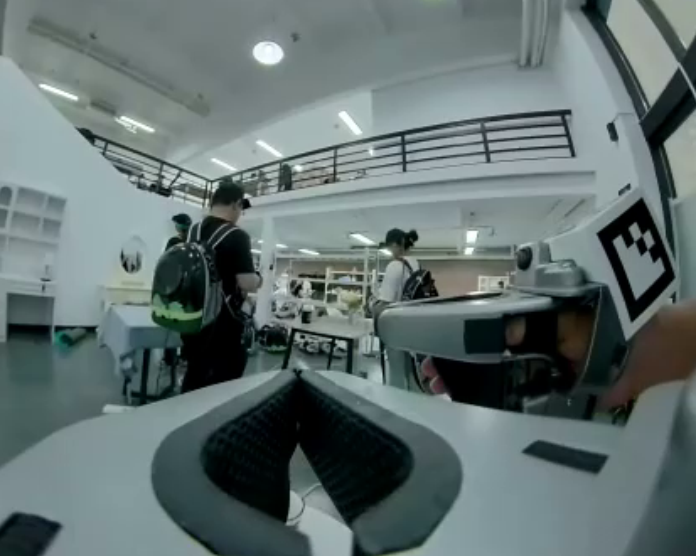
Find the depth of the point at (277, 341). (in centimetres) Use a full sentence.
Along the camera's viewing axis, the point at (277, 341) is 523.7 cm out.
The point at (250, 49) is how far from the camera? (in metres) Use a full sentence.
The estimated depth of the point at (250, 49) from the camera is 5.338 m.
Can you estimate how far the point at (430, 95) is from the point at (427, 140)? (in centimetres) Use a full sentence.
In the real scene, the point at (427, 140) and the point at (430, 95) are separated by 141.2 cm, point to point.
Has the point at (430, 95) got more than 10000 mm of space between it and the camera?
No.
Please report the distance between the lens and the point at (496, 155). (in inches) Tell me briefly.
The point at (496, 155) is at a depth of 197.8 in.
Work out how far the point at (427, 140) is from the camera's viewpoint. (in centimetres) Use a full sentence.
Along the camera's viewing axis, the point at (427, 140) is 556.3 cm out.
